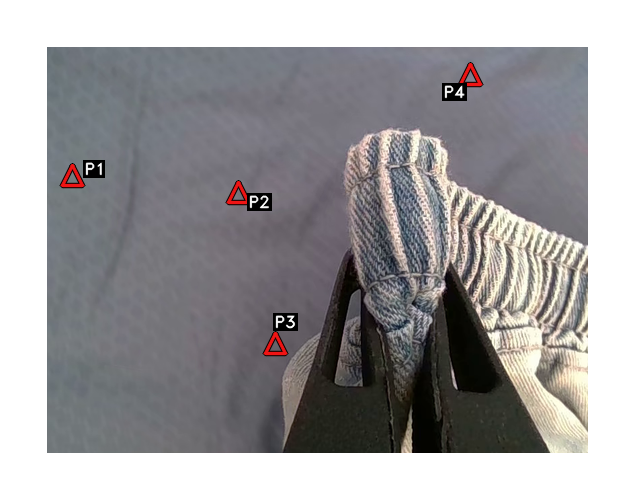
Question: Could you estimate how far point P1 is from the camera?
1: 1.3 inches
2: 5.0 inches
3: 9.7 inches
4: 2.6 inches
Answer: 3

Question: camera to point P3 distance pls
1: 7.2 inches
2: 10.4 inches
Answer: 2

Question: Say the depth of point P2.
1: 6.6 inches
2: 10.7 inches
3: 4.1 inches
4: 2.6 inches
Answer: 2

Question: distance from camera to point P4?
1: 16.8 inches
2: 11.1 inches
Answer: 2

